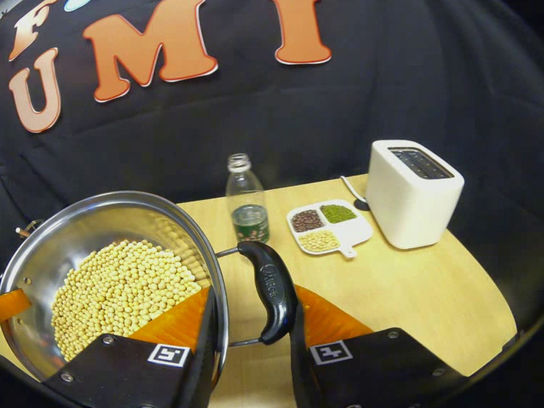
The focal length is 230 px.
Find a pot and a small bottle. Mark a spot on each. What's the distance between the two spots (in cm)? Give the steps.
Pot: pixel (87, 224), depth ≈ 21.8 cm
Small bottle: pixel (246, 198), depth ≈ 33.6 cm
Offset across the image ≈ 18.8 cm
Depth offset = 33.6 - 21.8 = 11.8 cm
Straight-line distance = √(offset across the image² + depth offset²) = √(18.8² + 11.8²) = 22.2 cm
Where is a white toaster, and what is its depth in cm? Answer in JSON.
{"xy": [414, 191], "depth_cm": 29.0}
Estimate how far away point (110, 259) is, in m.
0.22
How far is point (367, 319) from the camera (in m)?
0.25
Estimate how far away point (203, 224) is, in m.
0.54
